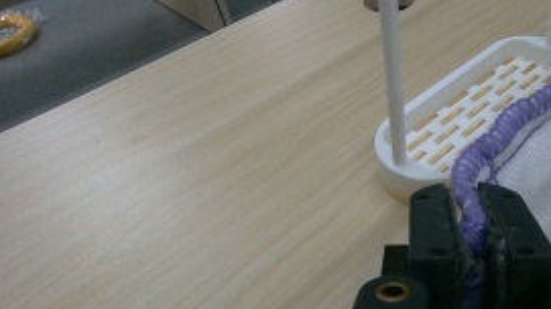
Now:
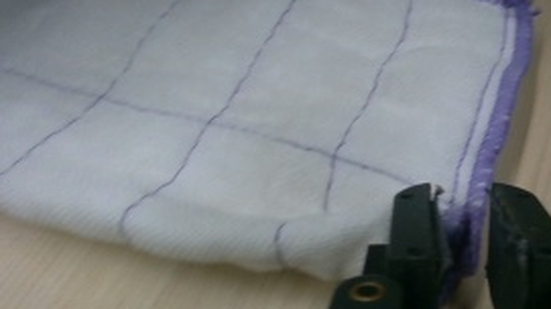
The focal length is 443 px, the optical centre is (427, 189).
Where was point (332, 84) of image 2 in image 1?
out of view
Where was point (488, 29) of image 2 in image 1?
out of view
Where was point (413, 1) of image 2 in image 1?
out of view
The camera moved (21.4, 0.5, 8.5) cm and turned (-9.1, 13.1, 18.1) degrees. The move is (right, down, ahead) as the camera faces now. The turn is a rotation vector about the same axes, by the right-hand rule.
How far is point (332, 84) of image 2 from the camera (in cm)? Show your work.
In image 1: out of view, so can't triangulate
Estimated depth ≈ 15.4 cm
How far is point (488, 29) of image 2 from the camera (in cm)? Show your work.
In image 1: out of view, so can't triangulate
Estimated depth ≈ 16.6 cm
